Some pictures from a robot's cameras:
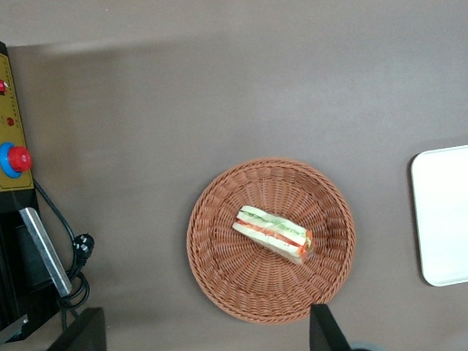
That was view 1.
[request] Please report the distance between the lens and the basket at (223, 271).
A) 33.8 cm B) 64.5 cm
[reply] B
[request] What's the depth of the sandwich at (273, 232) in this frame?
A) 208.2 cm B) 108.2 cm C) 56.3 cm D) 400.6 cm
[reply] C
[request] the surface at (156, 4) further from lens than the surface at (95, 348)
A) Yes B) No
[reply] A
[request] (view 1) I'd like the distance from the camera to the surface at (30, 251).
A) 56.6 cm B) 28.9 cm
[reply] A
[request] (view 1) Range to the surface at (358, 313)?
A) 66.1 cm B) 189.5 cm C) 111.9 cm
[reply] A
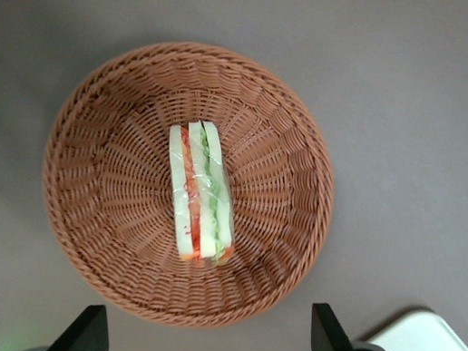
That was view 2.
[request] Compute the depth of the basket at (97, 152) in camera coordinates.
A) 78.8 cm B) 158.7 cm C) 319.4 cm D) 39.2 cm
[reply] D
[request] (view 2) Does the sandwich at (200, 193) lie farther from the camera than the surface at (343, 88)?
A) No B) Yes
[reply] A
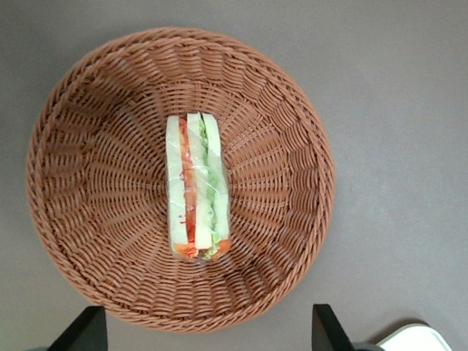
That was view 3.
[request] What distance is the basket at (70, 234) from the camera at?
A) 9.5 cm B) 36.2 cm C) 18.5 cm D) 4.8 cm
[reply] B
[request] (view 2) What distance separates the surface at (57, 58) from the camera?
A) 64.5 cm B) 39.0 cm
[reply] B
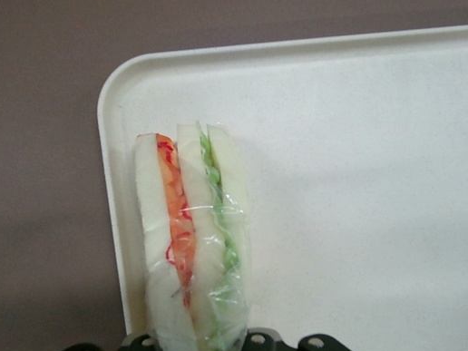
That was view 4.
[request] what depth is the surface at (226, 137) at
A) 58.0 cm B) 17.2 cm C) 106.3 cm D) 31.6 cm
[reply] B
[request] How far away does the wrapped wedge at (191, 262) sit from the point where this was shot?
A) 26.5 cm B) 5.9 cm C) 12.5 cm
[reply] C
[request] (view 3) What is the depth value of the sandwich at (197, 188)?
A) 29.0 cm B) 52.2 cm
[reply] A
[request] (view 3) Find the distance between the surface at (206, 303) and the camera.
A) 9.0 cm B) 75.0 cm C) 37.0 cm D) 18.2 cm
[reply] C
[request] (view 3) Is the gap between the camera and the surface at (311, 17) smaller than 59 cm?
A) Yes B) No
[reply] A
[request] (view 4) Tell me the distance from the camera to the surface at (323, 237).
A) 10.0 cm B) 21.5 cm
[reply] B
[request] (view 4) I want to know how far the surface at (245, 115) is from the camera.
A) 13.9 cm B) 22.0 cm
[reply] B
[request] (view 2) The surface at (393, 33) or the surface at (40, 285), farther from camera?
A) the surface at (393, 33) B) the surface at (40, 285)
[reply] B
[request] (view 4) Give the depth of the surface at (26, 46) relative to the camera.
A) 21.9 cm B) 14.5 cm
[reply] A
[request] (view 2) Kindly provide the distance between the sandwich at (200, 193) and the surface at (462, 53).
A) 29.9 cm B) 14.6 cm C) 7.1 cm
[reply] A
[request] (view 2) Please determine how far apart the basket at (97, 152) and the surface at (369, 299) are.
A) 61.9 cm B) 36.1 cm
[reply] B
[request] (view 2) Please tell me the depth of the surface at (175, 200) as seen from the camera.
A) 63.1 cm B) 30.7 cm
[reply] B
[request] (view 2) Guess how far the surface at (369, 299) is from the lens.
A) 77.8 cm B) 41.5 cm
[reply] B
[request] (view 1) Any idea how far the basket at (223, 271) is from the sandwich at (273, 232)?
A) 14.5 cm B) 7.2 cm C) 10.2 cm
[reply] A
